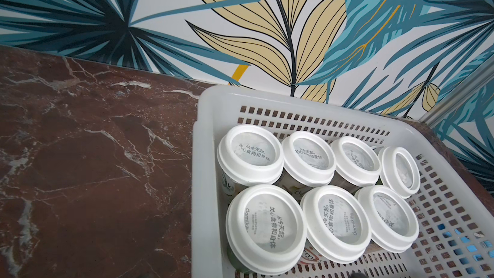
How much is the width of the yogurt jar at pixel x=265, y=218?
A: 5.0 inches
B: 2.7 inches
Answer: B
